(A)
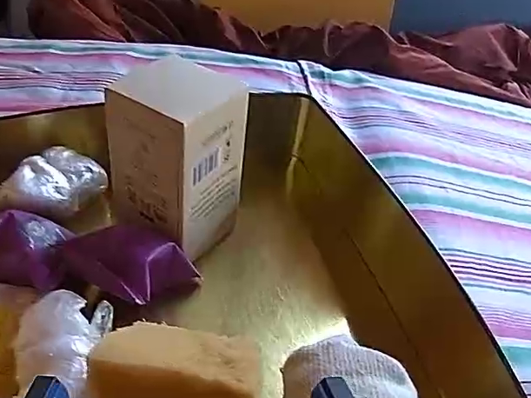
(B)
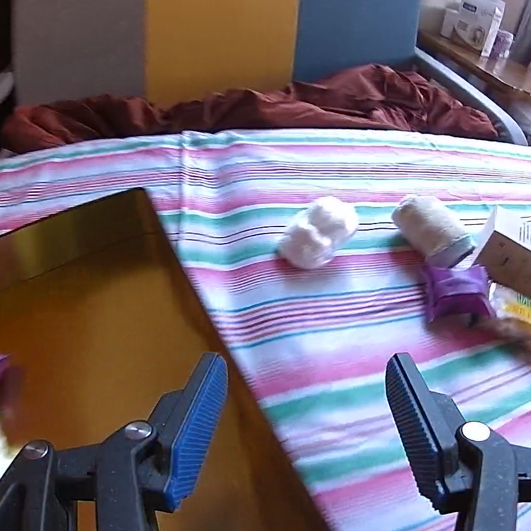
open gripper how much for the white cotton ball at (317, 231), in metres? around 0.043 meters
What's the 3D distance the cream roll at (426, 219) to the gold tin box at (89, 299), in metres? around 0.288 meters
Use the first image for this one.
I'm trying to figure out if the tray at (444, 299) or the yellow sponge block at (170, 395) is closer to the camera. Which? the yellow sponge block
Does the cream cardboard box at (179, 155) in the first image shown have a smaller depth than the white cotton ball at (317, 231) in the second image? yes
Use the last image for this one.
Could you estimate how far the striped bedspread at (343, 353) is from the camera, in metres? around 0.248 meters
